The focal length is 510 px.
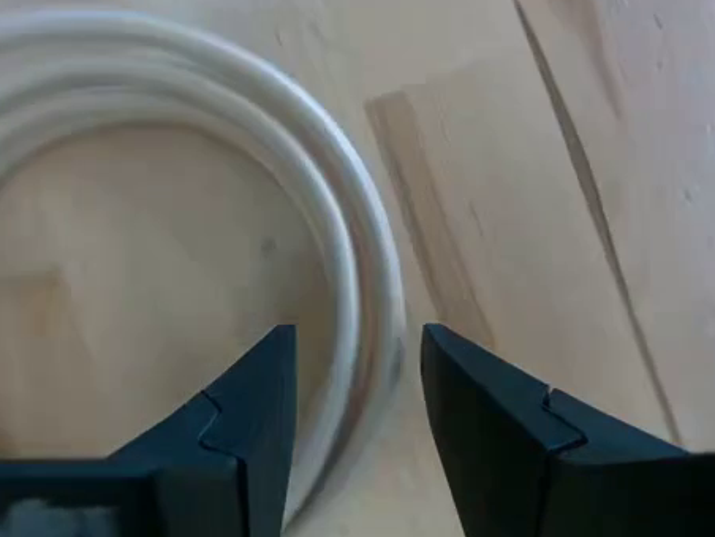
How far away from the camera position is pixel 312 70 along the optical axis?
13.1 centimetres

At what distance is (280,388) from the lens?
3.05 inches

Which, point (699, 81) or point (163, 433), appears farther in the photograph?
point (699, 81)

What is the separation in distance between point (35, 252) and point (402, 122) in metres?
0.102

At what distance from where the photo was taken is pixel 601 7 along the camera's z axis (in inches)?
5.13

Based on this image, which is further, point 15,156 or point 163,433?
point 15,156

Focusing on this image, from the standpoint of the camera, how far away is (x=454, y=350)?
97mm

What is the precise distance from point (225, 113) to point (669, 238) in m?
0.114

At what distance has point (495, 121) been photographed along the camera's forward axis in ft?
0.427

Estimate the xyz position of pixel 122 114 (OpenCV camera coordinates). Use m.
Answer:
(-0.062, -0.040, 0.131)

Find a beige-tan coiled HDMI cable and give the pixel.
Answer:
(119, 220)

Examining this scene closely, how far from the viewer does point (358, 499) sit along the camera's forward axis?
0.129 m

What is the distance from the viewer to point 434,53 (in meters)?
0.131

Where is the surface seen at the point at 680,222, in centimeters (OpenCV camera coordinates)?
(7.8, -1.1, 12.9)

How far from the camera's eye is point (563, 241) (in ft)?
0.425

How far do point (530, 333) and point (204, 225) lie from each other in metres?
0.086

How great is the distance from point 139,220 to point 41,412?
57mm
